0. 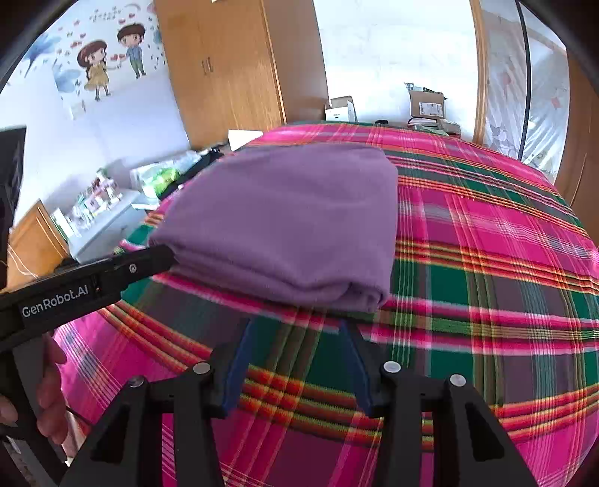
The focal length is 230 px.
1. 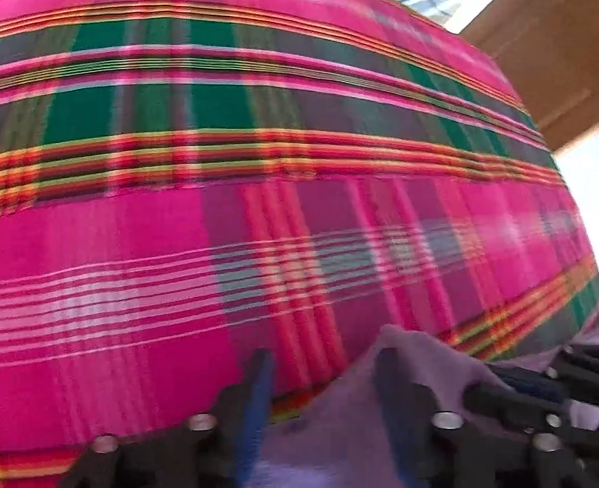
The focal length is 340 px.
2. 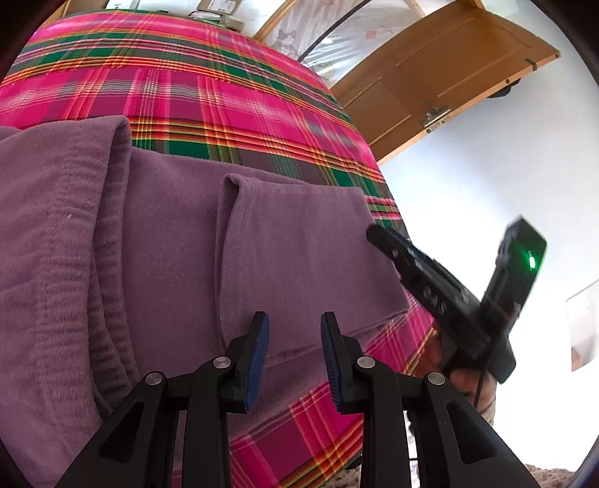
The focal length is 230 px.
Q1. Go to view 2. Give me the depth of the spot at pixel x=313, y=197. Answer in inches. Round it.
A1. 7 inches.

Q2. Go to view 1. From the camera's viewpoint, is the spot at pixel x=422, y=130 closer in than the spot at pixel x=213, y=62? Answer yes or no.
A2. No.

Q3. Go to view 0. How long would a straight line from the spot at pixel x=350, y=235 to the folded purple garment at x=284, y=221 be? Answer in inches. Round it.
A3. 2 inches.

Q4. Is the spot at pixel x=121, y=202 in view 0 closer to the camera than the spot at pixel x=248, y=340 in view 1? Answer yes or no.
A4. No.

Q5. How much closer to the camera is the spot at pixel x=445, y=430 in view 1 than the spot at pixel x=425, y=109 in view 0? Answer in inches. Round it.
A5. 32 inches.

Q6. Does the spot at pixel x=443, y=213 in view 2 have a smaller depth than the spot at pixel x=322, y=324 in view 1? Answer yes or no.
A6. No.

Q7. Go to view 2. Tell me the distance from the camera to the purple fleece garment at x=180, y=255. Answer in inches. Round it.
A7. 4 inches.

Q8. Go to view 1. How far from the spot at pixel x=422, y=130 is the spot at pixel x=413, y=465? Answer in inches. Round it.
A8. 9 inches.

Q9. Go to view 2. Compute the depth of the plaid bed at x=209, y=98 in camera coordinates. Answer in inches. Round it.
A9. 7 inches.

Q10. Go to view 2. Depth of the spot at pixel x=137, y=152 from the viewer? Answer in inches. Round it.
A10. 4 inches.

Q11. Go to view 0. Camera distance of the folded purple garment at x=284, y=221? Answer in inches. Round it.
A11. 7 inches.

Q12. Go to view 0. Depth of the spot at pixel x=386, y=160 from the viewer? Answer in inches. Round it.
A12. 9 inches.

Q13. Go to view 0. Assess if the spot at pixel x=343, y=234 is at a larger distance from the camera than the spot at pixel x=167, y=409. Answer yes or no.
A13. Yes.

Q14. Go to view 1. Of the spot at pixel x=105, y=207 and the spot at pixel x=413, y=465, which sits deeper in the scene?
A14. The spot at pixel x=105, y=207.

